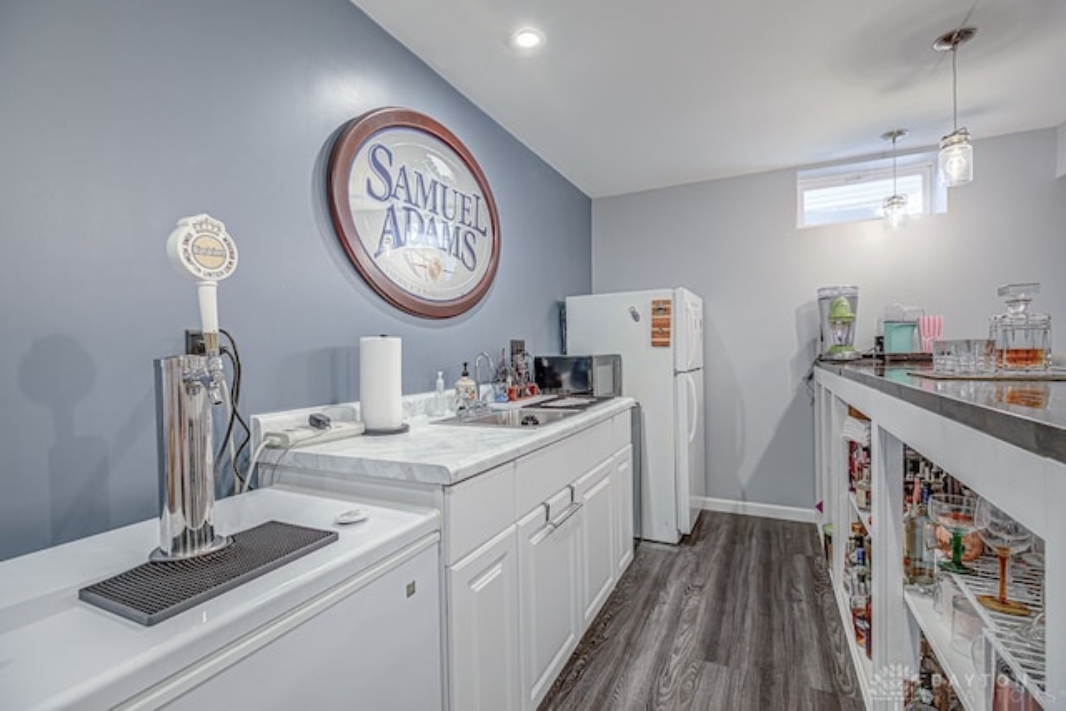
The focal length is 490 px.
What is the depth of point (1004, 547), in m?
0.918
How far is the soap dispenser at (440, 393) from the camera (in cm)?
207.0
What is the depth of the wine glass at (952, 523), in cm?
114.8
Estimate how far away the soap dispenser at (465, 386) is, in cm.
207.0
